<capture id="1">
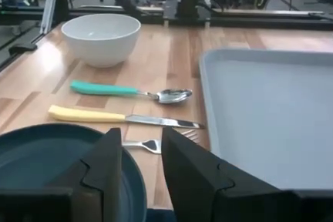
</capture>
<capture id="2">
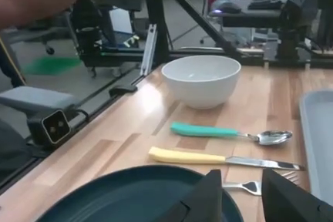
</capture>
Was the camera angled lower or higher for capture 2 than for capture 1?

higher

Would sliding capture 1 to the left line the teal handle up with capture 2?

no

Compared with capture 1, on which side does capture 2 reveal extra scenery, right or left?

left

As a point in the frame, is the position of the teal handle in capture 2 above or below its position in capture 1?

below

